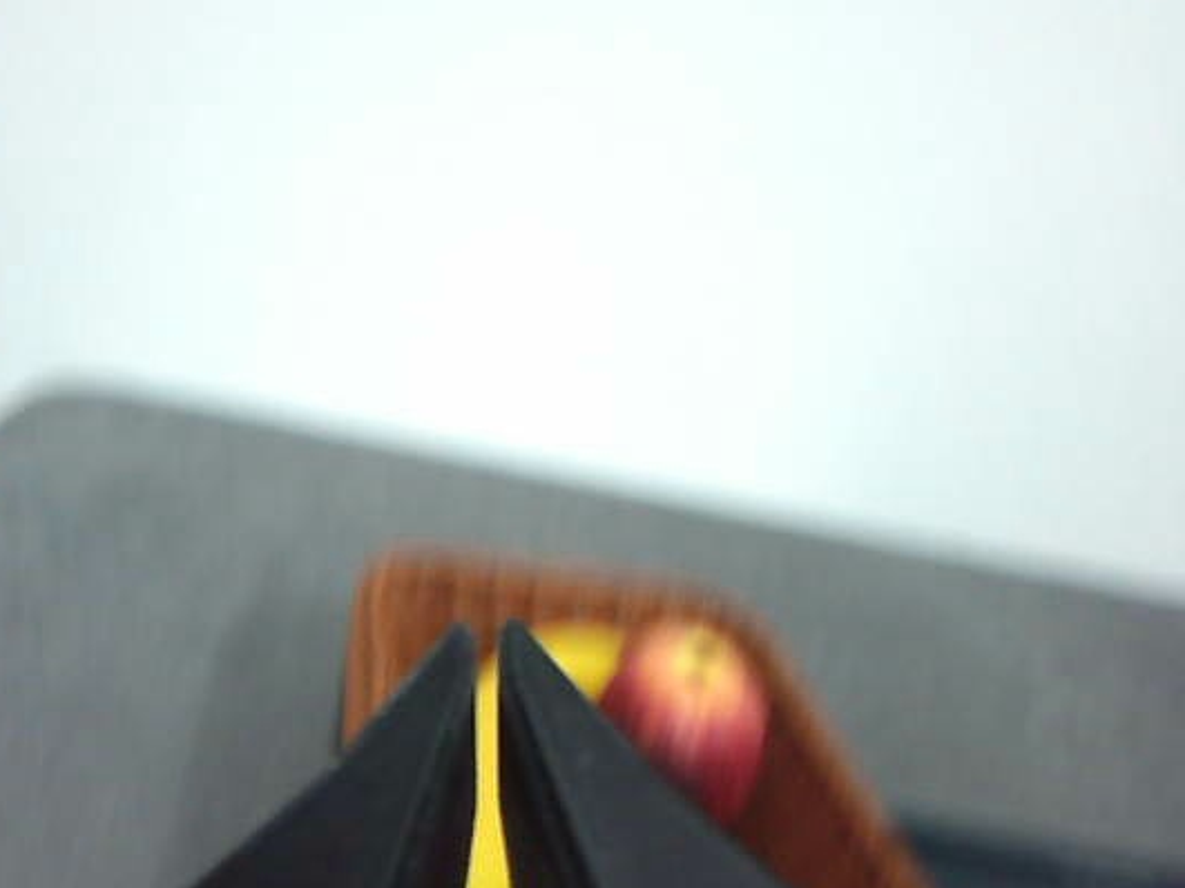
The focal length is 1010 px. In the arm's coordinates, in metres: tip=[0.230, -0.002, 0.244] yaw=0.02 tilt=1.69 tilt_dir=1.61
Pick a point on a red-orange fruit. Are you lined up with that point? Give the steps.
Red-orange fruit: at (695, 708)
Spot straight below the gripper: below the image
Offset right in the image ~ 0.109 m
Offset up in the image ~ 0.249 m
Image right, in the arm's axes = (cos(yaw), sin(yaw)) = (cos(0.02), sin(0.02)) = (1.000, 0.020)
Image up, in the arm's axes = (-sin(yaw), cos(yaw)) = (-0.020, 1.000)
Move = offset right * image right + offset up * image up = 0.109 * (1.000, 0.020) + 0.249 * (-0.020, 1.000) = (0.104, 0.251) m
Target = tip + move = (0.230, -0.002) + (0.104, 0.251) = (0.334, 0.249) m
Distance to move = sqrt(0.104**2 + 0.251**2) = 0.272 m
Lined up (within 0.02 m)? 0.272 >= 0.02, so no
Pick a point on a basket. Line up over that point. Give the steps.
Basket: at (407, 621)
Spot straight below the gripper: below the image
Offset right in the image ~ -0.009 m
Offset up in the image ~ 0.320 m
Image right, in the arm's axes = (cos(yaw), sin(yaw)) = (cos(0.02), sin(0.02)) = (1.000, 0.020)
Image up, in the arm's axes = (-sin(yaw), cos(yaw)) = (-0.020, 1.000)
Move = offset right * image right + offset up * image up = -0.009 * (1.000, 0.020) + 0.320 * (-0.020, 1.000) = (-0.015, 0.320) m
Target = tip + move = (0.230, -0.002) + (-0.015, 0.320) = (0.215, 0.318) m
Distance to move = sqrt((-0.015)**2 + 0.320**2) = 0.320 m
Already lined up (within 0.02 m)? 0.320 >= 0.02, so no
